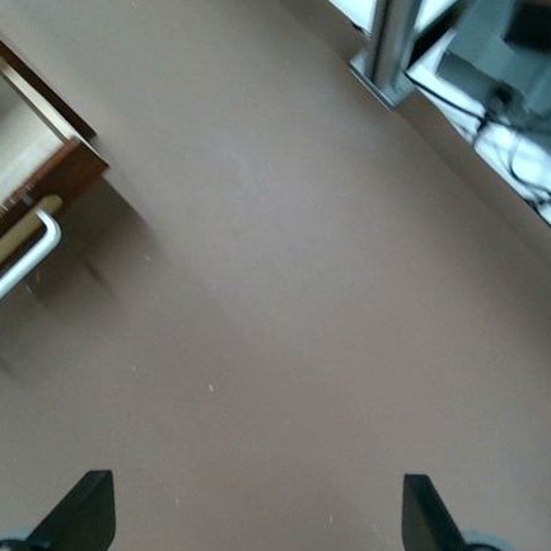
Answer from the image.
The lateral shift required before the jaws line up with the white bar handle is 23.6 centimetres left.
To bring the jaws onto the white bar handle vertically in the wrist view, the gripper should travel 8.6 centimetres up.
In the pointing direction, the distance still to close between the jaws and the white bar handle is 34.4 centimetres.
